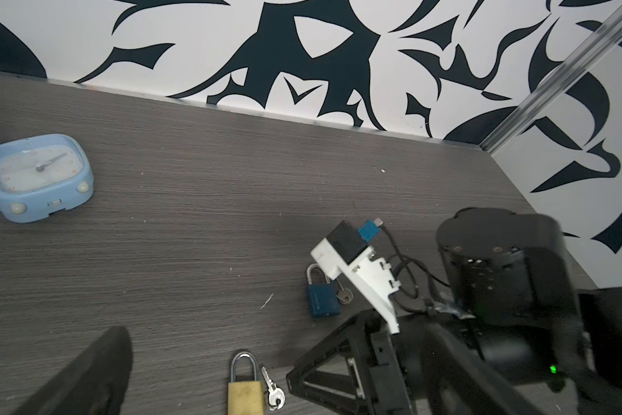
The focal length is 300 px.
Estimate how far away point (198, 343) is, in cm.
30.6
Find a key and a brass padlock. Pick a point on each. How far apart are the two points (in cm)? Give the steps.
Key: at (274, 393), depth ≈ 29.8 cm
Brass padlock: at (245, 391), depth ≈ 28.5 cm
Gap across the image ≈ 3.0 cm
Depth gap = 29.8 − 28.5 = 1.3 cm
Distance = √(gap across the image² + depth gap²) = √(3.0² + 1.3²) = 3.3 cm
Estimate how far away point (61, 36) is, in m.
0.46
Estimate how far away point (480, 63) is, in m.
0.65
